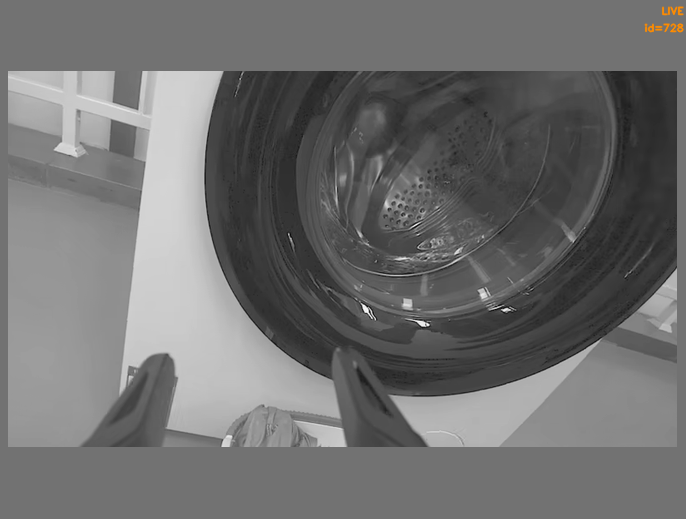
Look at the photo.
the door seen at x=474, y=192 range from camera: 493 mm
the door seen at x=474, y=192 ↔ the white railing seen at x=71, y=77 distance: 995 mm
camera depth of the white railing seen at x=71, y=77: 935 mm
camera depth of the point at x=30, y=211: 868 mm
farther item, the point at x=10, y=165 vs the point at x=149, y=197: the point at x=10, y=165
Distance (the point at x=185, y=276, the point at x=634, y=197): 453 mm
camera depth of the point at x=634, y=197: 449 mm
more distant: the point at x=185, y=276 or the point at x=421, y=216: the point at x=421, y=216
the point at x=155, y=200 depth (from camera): 385 mm
